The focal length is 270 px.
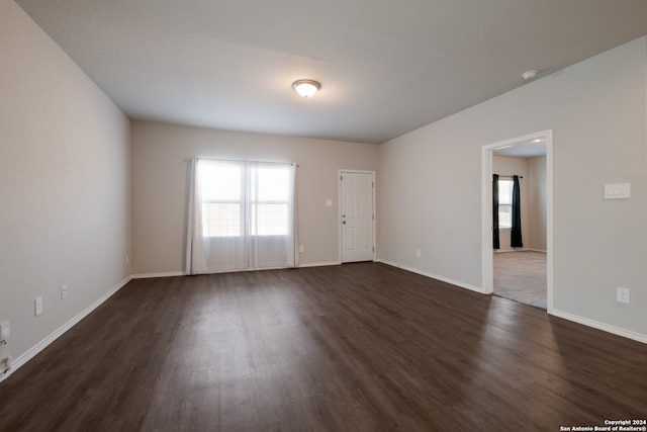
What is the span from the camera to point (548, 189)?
3.06 metres

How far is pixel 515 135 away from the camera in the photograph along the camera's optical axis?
11.2 feet

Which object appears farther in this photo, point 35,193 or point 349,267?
point 349,267

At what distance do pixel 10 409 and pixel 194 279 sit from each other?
3027 mm

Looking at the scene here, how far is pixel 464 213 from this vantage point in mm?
4121

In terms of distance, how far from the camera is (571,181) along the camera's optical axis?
9.42ft

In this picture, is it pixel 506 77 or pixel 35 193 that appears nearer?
pixel 35 193

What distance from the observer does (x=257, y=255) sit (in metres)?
5.30

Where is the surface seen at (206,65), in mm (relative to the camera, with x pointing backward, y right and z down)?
(-2816, -1212, -1564)

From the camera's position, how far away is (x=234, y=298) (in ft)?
11.8

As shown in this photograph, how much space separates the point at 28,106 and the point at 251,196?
3282mm

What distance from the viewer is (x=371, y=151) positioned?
627cm

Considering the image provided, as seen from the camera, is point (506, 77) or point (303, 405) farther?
point (506, 77)

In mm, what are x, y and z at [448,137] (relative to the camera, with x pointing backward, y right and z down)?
(-4402, 2026, -1280)

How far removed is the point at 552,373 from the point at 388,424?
1.32 m

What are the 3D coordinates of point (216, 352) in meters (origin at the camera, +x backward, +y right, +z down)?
(-2.22, -0.87, 1.12)

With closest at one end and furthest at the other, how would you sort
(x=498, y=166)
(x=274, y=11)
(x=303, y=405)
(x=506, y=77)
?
(x=303, y=405)
(x=274, y=11)
(x=506, y=77)
(x=498, y=166)

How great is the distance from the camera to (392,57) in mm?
2695

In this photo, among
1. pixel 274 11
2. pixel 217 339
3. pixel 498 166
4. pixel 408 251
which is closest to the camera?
pixel 274 11

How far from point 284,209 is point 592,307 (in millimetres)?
4577

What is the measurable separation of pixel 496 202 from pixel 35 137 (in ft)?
29.2

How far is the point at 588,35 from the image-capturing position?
2.34m

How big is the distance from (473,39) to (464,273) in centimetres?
308
